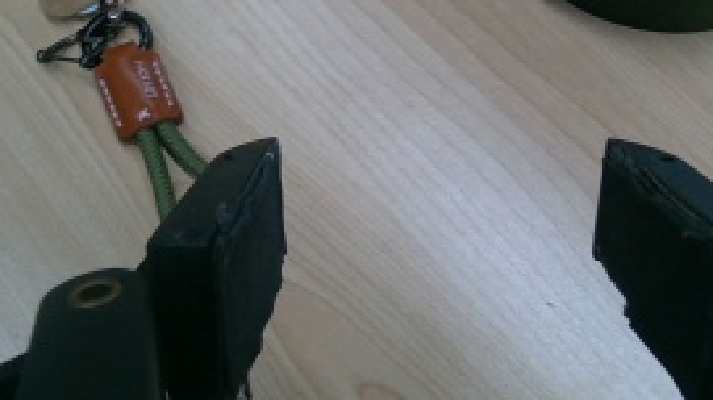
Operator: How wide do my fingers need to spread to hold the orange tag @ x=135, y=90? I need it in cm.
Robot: Just about 2.4 centimetres.
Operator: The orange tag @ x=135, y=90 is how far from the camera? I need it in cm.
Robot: Looks like 21.4 centimetres.
